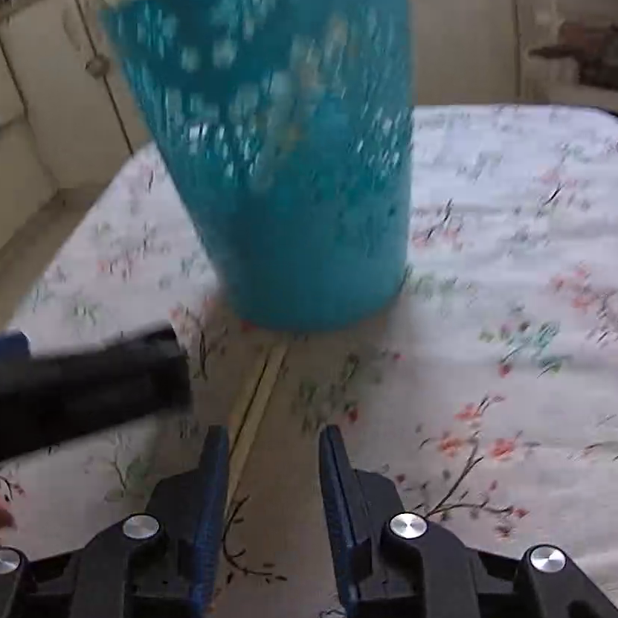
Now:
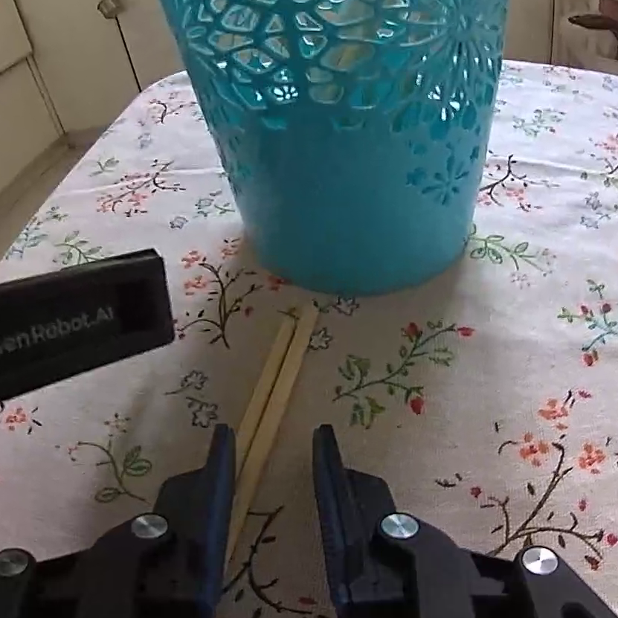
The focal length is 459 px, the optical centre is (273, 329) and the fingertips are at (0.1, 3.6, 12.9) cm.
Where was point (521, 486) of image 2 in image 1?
[438, 473]
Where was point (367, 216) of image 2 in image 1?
[307, 273]
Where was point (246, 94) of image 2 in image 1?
[206, 188]
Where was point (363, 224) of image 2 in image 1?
[305, 279]
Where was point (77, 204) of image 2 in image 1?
[79, 266]
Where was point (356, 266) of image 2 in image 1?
[306, 309]
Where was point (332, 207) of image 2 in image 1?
[280, 268]
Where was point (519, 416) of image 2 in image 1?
[438, 419]
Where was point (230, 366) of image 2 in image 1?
[209, 394]
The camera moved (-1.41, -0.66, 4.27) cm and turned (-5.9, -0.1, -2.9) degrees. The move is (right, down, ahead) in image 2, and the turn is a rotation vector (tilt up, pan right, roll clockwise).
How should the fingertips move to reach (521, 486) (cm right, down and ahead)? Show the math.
In image 1: (438, 473)
Lens distortion: too large to triangulate
Estimated depth ≈ 11.2 cm
Right of the camera ≈ 7.1 cm
Down from the camera ≈ 4.5 cm
Offset = (right, down, depth) - fingertips = (7.1, 4.5, 11.2) - (0.1, 3.6, 12.9) = (7.0, 0.9, -1.7) cm
Between the fingers? no
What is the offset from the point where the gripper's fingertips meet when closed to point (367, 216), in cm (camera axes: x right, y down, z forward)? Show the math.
In image 1: (307, 273)
Lens distortion: small
Corrected for the turn = (307, 273) rotated by (5.9, 0.1, 2.9) degrees = (312, 226)
Parallax in x = 312 - 367 = -55 px
Pixels from centre = 312 - 273 = 39 px
Depth = (focal length · move right - pixels from centre · move ahead) / parallax = (459 · (-1.41) - 39 · 4.27) / (-55) = (-647.19 - 166.53) / (-55) = -813.72 / (-55) = 14.8 cm
Right of the camera ≈ 3.1 cm
Down from the camera ≈ -3.8 cm
Offset = (right, down, depth) - fingertips = (3.1, -3.8, 14.8) - (0.1, 3.6, 12.9) = (3.0, -7.4, 1.9) cm
Between the fingers? no
